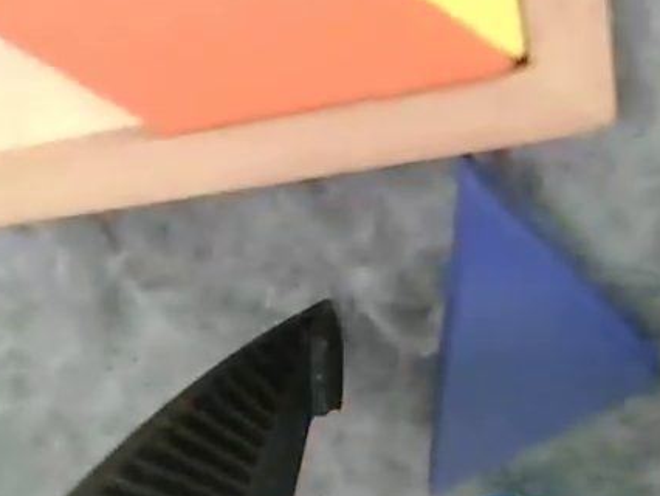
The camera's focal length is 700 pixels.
Input: Looking at this photo, what's the depth of the dark blue triangle near 532,340? (Unit: inches)
Output: 4.6 inches
Input: Could you estimate how far the spot at 453,484 is from the camera? (Unit: inches)
Output: 5.5 inches
Input: How far away does the spot at 445,149 sit from the point where this was shot? (Unit: inches)
Output: 3.8 inches
Input: Tell me how far into the scene the spot at 340,303 sits, measured from the camera. (Unit: inches)
Output: 4.9 inches
Input: Could you tell me how far apart the spot at 340,303 and the dark blue triangle near 532,340 really are? (Unit: inches)
Output: 1.3 inches
Input: Of the spot at 499,419 and the spot at 116,89, which lies nearer to the camera?
Output: the spot at 116,89
